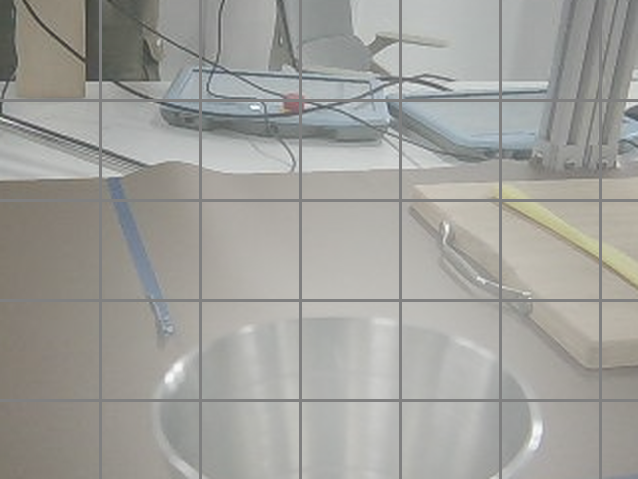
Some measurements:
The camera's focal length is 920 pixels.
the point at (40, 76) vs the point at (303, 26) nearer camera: the point at (40, 76)
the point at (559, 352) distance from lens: 0.52m
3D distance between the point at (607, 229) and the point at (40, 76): 0.84m
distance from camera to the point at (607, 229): 0.64m
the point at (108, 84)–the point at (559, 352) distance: 0.97m
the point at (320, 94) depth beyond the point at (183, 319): 0.74m
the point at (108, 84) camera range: 1.33m
